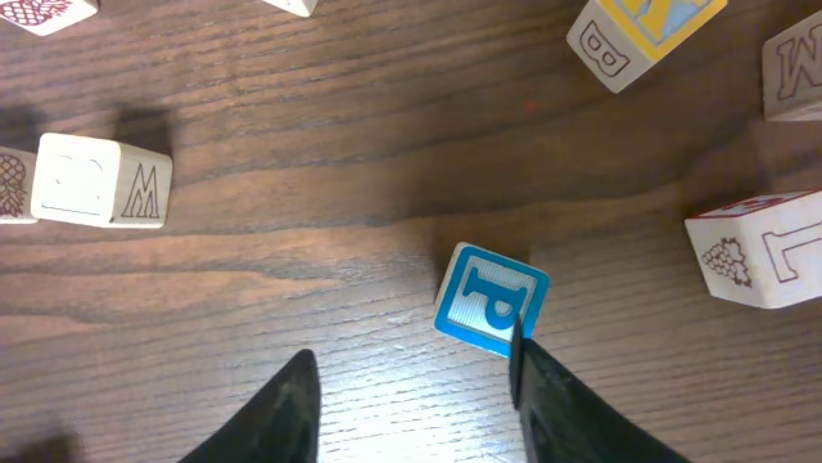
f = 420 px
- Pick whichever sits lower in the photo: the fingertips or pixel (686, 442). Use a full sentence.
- Pixel (686, 442) is lower in the photo.
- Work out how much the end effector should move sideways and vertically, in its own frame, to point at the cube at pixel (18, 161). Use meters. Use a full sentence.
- In the gripper's own frame, pointing the fingers straight at the cube at pixel (18, 161) calls for a shift of 0.156 m to the left and 0.027 m up.
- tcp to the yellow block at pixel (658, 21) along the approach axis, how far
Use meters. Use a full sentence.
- The axial distance from the jaws to the yellow block at pixel (658, 21) is 0.073 m.
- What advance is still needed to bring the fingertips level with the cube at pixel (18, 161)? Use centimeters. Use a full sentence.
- Along the tool axis, the cube at pixel (18, 161) sits beyond the tool tip by 8.9 cm.
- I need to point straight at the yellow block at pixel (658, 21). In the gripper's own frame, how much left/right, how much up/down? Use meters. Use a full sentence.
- The sideways and vertical offset from the gripper's axis to the yellow block at pixel (658, 21) is 0.078 m to the right and 0.077 m up.
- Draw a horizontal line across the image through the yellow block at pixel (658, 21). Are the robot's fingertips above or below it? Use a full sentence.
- In the image, the robot's fingertips are below the yellow block at pixel (658, 21).
